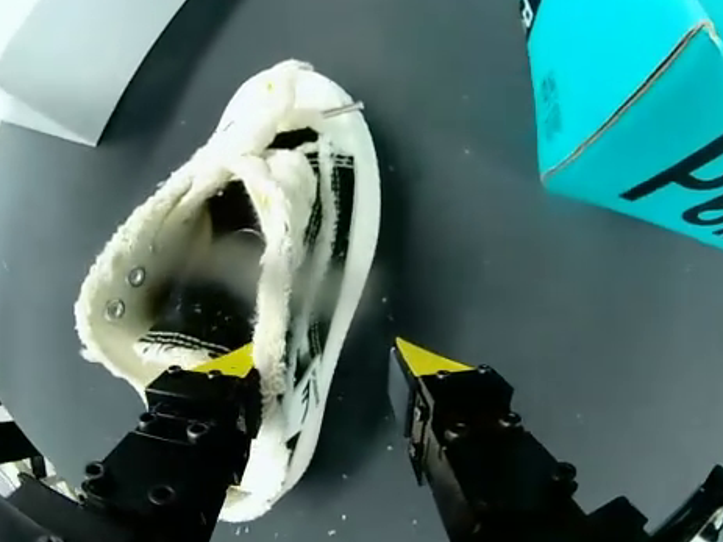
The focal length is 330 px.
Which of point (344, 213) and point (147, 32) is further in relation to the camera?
point (147, 32)

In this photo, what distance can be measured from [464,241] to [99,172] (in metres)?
0.302

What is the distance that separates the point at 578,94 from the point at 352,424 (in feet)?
0.722

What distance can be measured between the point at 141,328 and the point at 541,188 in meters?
0.235

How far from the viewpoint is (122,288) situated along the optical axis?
0.111 metres

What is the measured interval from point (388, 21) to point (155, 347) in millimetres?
271

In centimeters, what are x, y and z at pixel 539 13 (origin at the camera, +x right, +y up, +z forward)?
(13.5, 17.5, 15.5)

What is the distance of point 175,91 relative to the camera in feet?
0.709

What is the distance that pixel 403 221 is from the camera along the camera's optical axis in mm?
191

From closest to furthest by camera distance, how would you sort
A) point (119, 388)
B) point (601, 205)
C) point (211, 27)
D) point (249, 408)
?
point (249, 408) < point (601, 205) < point (119, 388) < point (211, 27)

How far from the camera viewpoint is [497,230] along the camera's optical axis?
0.610ft

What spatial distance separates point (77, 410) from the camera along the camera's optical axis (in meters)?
0.198

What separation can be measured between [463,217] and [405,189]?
0.039 m

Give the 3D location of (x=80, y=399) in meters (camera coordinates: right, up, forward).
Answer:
(-0.243, -0.128, 0.199)

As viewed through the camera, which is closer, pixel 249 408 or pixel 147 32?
pixel 249 408

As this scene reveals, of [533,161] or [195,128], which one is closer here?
[533,161]

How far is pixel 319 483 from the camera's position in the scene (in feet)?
0.591

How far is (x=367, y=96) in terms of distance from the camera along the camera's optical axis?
0.657 feet

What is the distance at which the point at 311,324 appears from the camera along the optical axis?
0.454 ft

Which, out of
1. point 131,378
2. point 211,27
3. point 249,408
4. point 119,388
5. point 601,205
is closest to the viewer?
point 249,408

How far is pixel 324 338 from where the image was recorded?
15.0 cm

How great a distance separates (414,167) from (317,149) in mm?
77

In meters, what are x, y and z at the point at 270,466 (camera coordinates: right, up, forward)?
(-0.038, -0.089, 0.126)
